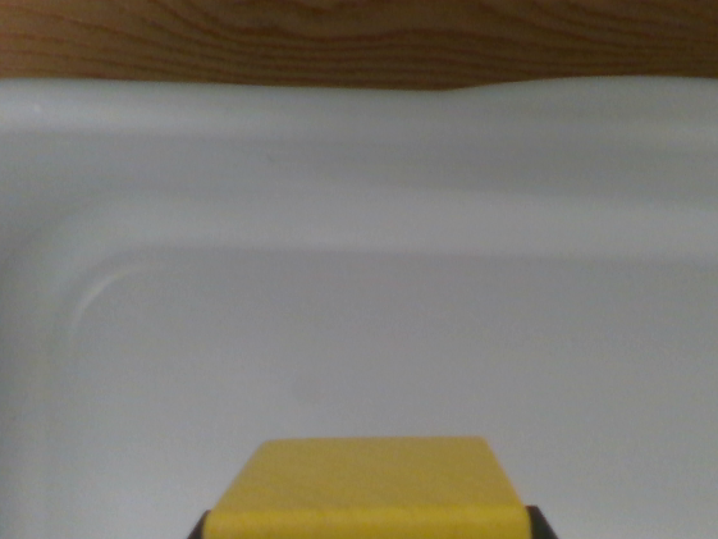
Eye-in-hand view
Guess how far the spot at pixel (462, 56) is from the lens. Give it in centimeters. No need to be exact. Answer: 38 cm
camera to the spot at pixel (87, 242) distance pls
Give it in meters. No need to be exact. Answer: 0.37 m
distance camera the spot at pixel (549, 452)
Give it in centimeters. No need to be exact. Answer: 37 cm
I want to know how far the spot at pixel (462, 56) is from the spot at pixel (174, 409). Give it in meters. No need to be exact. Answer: 0.22 m
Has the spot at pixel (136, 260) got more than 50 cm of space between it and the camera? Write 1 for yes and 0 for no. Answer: 0
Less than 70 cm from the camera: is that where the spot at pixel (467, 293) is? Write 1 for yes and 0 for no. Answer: 1
